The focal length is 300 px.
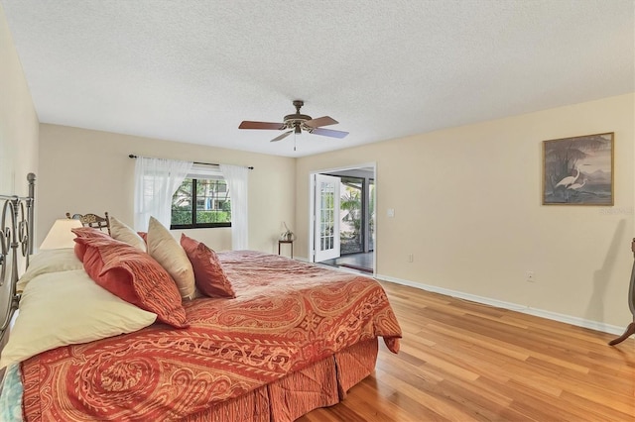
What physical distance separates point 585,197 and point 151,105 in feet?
16.0

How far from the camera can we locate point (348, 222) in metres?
8.27

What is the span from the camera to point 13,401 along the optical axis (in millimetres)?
1035

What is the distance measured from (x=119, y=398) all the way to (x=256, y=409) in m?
0.70

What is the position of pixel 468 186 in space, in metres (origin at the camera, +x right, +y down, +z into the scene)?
(2.10, -0.34, 4.10)

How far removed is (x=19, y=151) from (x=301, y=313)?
2.56m

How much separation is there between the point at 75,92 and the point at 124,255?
2.52m

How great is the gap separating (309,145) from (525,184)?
3305 mm

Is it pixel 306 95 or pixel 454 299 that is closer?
pixel 306 95

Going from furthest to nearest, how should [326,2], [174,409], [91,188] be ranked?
[91,188] → [326,2] → [174,409]

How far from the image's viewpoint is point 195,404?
1.33 metres

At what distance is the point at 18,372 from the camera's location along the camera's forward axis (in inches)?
43.9

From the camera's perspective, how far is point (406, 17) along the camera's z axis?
1798 millimetres

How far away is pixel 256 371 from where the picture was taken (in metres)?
1.53

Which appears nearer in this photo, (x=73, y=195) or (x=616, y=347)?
(x=616, y=347)

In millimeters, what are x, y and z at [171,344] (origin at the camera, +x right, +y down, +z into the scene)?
(-662, 604, 1336)

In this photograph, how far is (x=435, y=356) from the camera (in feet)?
8.23

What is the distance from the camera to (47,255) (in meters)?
1.93

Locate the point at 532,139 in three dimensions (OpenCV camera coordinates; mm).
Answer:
(2583, -865, 3549)

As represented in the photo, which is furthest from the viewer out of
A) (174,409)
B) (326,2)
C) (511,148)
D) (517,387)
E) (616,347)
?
(511,148)

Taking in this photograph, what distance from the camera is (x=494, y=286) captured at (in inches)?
151

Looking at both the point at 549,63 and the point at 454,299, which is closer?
the point at 549,63

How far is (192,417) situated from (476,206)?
3951 mm
